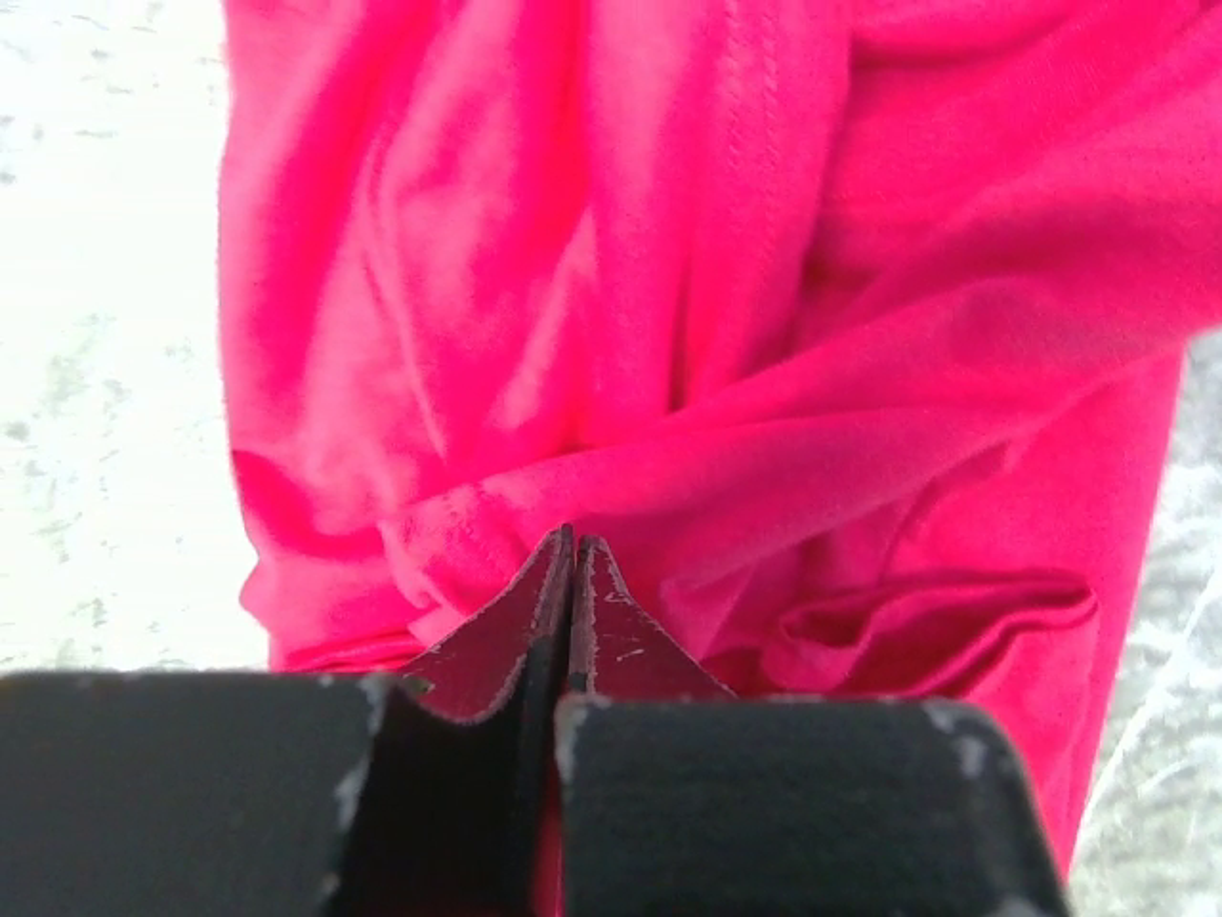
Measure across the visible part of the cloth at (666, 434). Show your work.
Real size: about 22.9 cm
Edge pixels: (231, 434), (1165, 434)
Size in pixels = 1165 - 231 = 934 px
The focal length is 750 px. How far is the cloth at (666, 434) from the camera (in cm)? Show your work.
Distance from the camera = focal length * real size / size in pixels = 750 * 22.9 / 934 = 18.4 cm
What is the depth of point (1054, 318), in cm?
15.2
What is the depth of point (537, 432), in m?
0.17
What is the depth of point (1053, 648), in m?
0.19
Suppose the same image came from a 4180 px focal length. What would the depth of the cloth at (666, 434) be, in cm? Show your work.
Distance from the camera = focal length * real size / size in pixels = 4180 * 22.9 / 934 = 102.5 cm
